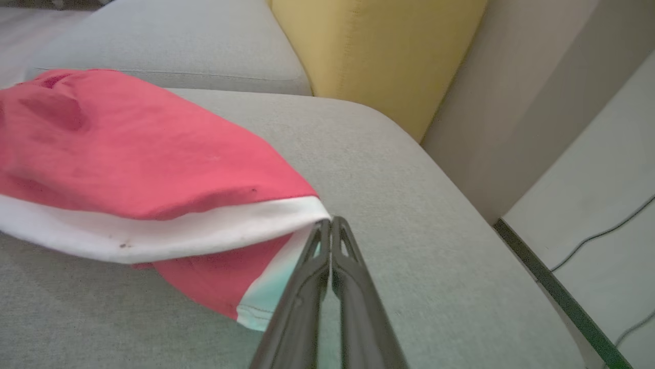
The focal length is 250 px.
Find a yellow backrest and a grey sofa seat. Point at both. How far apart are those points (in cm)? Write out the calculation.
Yellow backrest: at (380, 47), depth ≈ 49.7 cm
Grey sofa seat: at (190, 44), depth ≈ 52.3 cm
Difference in the image plane ≈ 39.8 cm
Depth difference = 52.3 - 49.7 = 2.6 cm
Straight-line distance = sqrt(difference in the image plane^2 + depth difference^2) = sqrt(39.8^2 + 2.6^2) = 39.9 cm
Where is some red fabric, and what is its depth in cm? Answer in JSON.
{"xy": [116, 150], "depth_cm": 14.3}
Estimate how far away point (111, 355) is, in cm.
12.9
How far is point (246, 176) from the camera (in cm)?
12.8
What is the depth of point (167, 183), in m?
0.126
